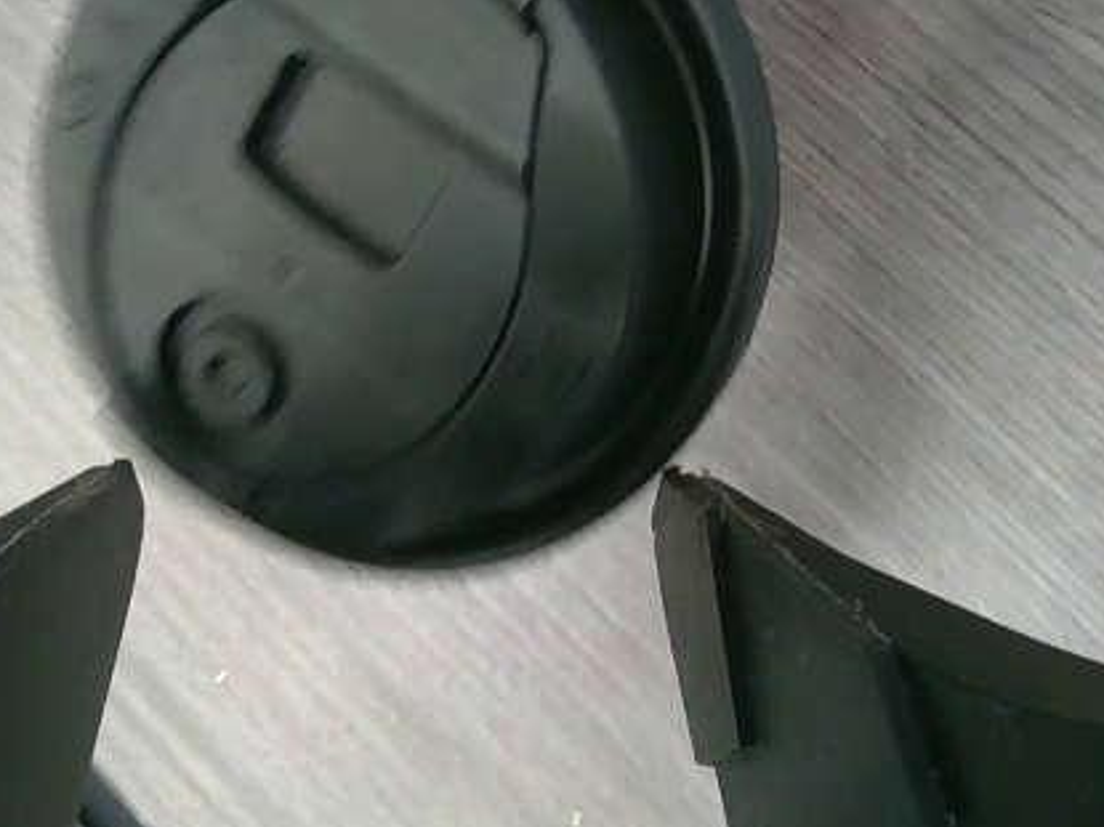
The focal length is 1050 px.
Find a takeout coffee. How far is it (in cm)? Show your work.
Pixel: (405, 166)
Edge pixels: (77, 9), (743, 342)
Span in the image = √((743 - 77)² + (342 - 9)²) = 745 px
Actual span ≈ 8.1 cm
Depth = focal length · actual span / span in the image = 1050 · 8.1 / 745 = 11.4 cm
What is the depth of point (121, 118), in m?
0.115
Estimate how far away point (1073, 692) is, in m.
0.074
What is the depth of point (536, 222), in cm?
10.1
